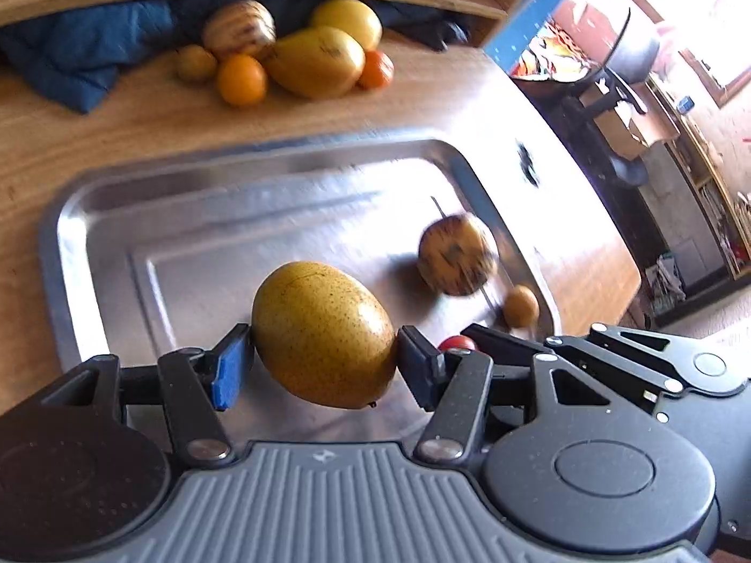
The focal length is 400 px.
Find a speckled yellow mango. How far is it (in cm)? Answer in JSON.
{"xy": [325, 335], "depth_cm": 12.7}
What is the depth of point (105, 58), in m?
0.212
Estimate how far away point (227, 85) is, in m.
0.240
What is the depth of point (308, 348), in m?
0.127
